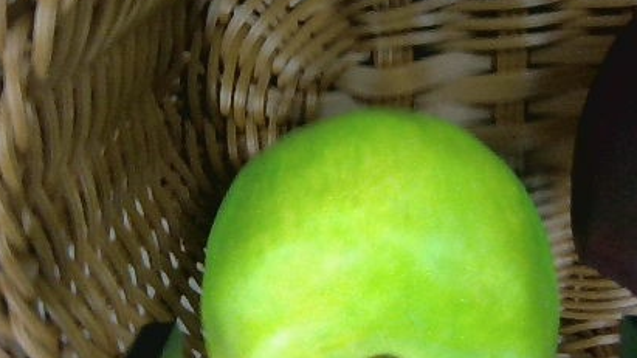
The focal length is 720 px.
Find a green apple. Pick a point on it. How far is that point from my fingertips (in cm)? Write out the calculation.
Where the fingertips would meet: pixel (395, 335), depth ≈ 16.0 cm
Green apple: pixel (382, 299), depth ≈ 14.3 cm
Forward = object depth − fingertip depth = 14.3 − 16.0 = -1.7 cm
Right of the fingertips ≈ -0.4 cm
Down from the fingertips ≈ -1.3 cm
Total distance = √(forward² + right² + down²) = √((-1.7)² + (-0.4)² + (-1.3)²) = 2.2 cm
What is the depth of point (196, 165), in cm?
20.5
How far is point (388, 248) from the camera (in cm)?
14.4
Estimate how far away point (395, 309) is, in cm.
14.4
